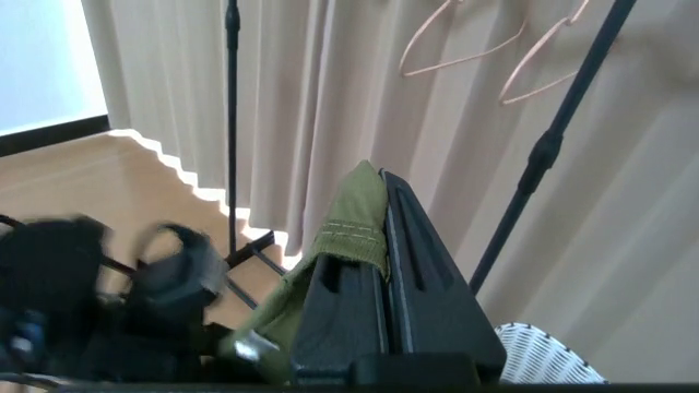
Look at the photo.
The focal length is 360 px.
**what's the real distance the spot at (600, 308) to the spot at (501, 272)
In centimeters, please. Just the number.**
20.8

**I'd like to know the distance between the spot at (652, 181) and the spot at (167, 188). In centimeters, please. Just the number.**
153.0

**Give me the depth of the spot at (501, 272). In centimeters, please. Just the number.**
86.1

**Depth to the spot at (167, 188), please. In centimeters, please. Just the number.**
146.4

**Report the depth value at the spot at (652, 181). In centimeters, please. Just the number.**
61.5

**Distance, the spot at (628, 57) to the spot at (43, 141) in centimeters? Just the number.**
216.0

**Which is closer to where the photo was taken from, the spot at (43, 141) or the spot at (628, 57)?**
spot at (628, 57)

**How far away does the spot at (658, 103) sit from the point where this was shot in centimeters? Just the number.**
56.1

